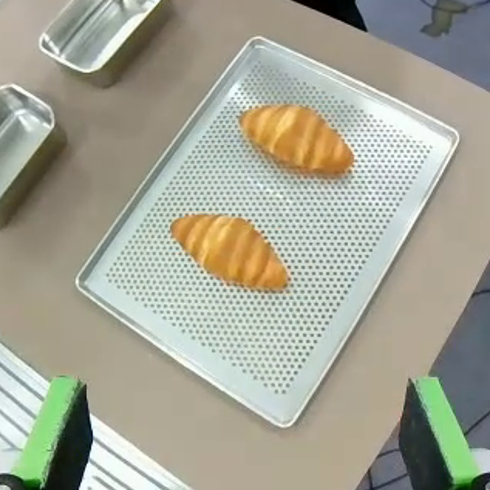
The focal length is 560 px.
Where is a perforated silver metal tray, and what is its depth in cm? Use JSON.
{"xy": [265, 348], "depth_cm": 61.0}
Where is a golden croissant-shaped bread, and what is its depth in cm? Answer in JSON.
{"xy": [223, 245], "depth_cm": 60.4}
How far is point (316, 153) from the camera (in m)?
0.639
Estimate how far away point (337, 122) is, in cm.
68.5
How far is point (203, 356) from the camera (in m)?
0.616
